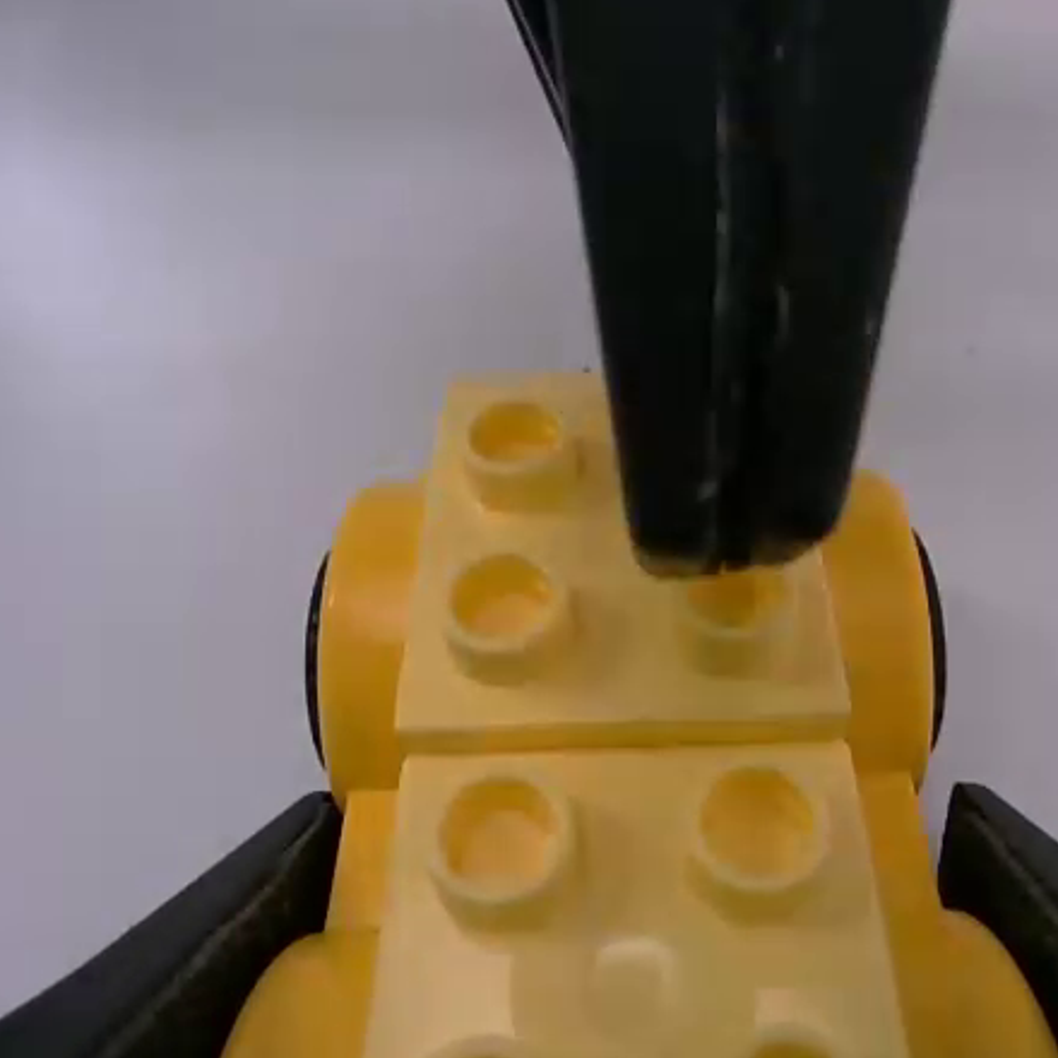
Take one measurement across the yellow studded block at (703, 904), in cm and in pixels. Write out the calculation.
Actual size: about 3.2 cm
Opposite edges: (385, 904), (878, 904)
Size in pixels = 878 - 385 = 493 px
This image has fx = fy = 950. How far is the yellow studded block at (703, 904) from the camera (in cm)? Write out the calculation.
Depth = focal length * actual size / size in pixels = 950 * 3.2 / 493 = 6.2 cm
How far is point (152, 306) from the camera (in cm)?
16.6
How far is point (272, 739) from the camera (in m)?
0.11
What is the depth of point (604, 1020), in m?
0.06
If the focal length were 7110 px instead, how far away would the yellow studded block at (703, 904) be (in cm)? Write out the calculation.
Depth = focal length * actual size / size in pixels = 7110 * 3.2 / 493 = 46.2 cm
